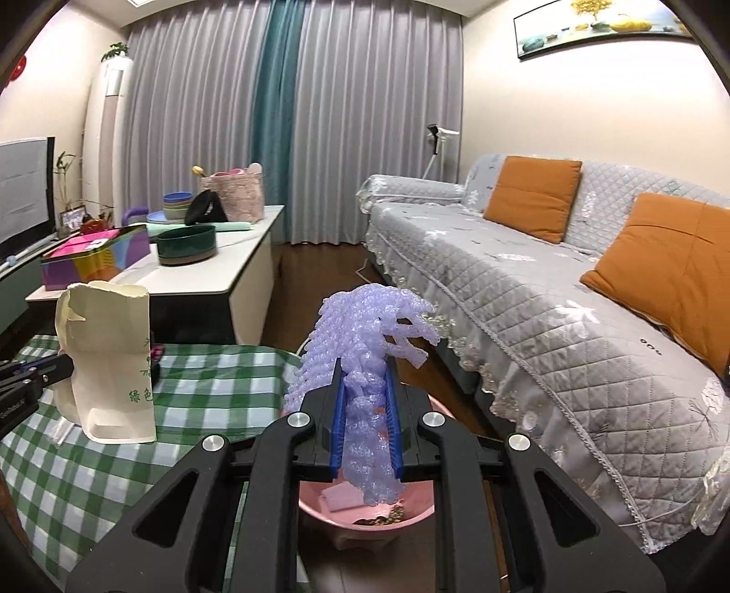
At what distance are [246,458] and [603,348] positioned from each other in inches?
17.74

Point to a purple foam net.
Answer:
(370, 347)

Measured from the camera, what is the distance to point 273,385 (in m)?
0.350

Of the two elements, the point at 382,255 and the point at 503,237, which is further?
the point at 382,255

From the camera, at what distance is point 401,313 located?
0.132 meters

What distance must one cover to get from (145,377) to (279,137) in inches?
83.37

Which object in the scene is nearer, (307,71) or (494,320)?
(494,320)

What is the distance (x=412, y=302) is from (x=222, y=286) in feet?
1.168

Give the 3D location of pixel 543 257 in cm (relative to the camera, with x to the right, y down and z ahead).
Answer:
(51.8, -12.3, 69.0)

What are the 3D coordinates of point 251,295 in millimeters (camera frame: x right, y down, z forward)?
(-249, -9, 582)

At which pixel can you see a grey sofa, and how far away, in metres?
[548, 292], 0.441 metres

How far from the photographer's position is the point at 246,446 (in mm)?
70

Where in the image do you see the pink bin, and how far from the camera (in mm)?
[362,512], 427 mm

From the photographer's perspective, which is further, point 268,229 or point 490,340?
point 268,229

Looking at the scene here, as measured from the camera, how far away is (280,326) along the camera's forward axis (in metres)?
1.075

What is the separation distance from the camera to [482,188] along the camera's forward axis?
1.567 m

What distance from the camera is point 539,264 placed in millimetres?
615

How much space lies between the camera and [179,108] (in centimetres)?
148.0

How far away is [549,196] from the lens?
96.5cm

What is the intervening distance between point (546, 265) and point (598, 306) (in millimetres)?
250
